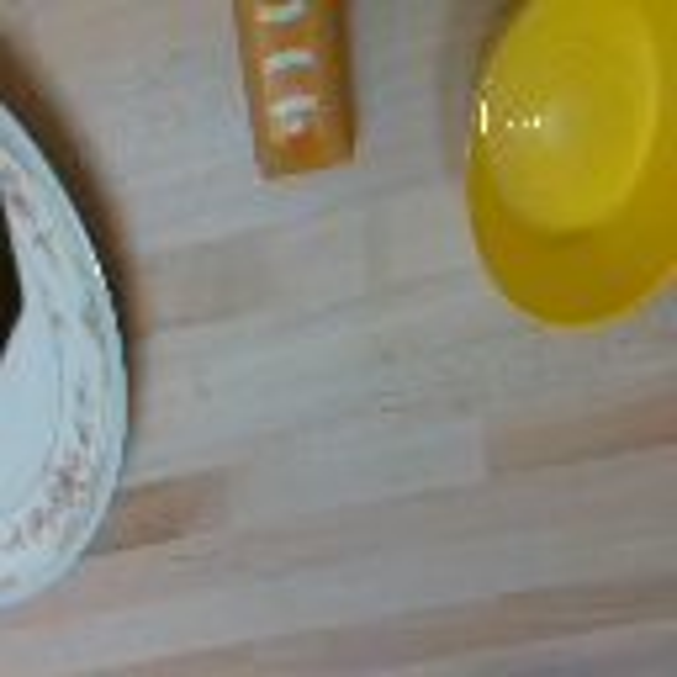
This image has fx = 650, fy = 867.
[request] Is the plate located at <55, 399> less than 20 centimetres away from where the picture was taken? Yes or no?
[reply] No.
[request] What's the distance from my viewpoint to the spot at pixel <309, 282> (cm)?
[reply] 34.6 centimetres.
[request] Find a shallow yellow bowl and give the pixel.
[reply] <579, 156>
